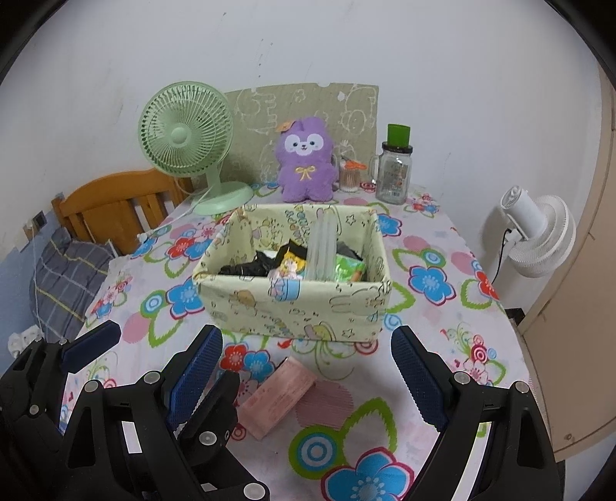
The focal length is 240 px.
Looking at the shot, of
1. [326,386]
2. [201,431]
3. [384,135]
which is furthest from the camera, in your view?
[384,135]

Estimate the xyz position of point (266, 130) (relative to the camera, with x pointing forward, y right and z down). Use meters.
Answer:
(0.558, -0.106, -0.356)

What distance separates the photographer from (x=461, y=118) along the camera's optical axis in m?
0.46

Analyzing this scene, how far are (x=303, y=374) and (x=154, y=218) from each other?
78.1 cm

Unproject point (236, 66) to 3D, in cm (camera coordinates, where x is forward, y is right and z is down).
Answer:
(43.5, -18.1, -51.0)

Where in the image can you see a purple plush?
[305, 169]

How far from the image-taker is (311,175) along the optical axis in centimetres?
50.3

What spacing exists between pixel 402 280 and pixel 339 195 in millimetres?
303

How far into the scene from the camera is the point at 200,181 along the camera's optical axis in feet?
2.16

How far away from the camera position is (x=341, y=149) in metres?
0.58

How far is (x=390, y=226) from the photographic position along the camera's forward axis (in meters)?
0.45

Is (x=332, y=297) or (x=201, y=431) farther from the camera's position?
(x=332, y=297)

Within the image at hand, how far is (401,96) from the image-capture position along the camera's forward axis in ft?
1.51

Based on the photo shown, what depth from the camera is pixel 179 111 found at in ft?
1.10

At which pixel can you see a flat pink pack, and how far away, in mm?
(277, 397), 207 mm

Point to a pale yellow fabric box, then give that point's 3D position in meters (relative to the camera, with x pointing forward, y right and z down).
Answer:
(296, 304), at (0.216, -0.009, 0.037)

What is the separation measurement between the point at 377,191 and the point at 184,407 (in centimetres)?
55.2

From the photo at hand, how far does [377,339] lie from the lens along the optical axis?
262 millimetres

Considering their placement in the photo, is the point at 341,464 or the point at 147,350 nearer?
the point at 341,464

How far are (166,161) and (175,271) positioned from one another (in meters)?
0.23
